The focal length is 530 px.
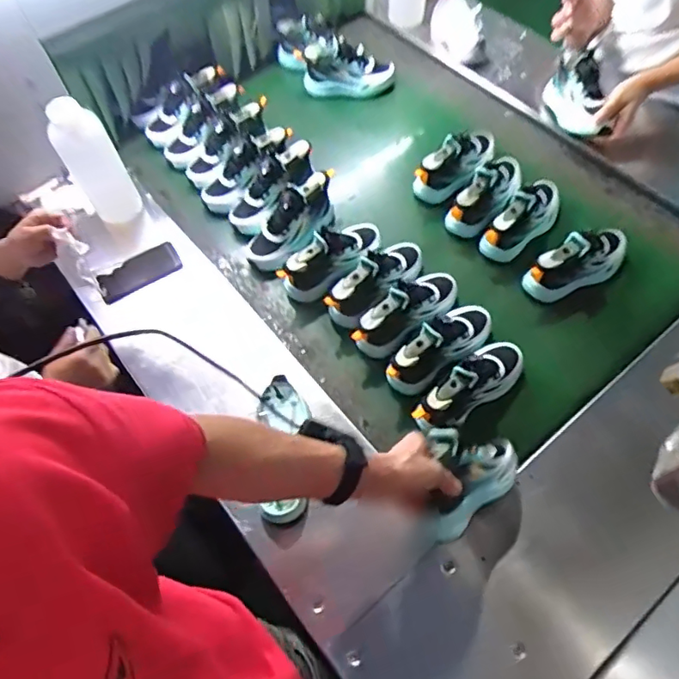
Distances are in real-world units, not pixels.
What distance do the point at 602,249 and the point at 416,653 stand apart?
723 mm

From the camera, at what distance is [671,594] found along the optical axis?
28.17 inches

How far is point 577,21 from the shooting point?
1226 mm

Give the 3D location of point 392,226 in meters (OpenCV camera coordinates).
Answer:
(0.147, -0.314, 1.474)

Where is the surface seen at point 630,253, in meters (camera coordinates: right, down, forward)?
(0.565, -0.168, 1.030)

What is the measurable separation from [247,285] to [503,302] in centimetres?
49.0

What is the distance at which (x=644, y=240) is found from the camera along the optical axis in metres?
1.036

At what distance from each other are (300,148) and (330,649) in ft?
2.911

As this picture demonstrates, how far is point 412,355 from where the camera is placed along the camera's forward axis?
849mm

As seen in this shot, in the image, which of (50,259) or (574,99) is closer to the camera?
(50,259)

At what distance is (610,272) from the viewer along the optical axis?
1.000 meters

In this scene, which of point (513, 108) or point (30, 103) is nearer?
point (30, 103)

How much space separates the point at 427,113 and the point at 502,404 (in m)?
0.766

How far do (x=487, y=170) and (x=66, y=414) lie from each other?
92.9cm

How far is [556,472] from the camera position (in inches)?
33.28

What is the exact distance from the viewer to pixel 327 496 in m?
0.556

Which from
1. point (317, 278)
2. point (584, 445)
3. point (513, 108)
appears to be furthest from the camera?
point (513, 108)

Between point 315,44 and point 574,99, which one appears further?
point 315,44

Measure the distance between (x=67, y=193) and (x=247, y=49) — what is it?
0.540 metres

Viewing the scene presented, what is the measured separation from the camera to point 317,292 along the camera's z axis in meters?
1.001

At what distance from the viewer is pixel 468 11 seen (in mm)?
1261

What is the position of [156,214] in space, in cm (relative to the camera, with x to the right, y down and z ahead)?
(-40.0, -27.4, 116.2)

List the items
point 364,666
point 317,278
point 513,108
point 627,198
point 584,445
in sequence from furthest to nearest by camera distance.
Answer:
point 513,108
point 627,198
point 317,278
point 584,445
point 364,666
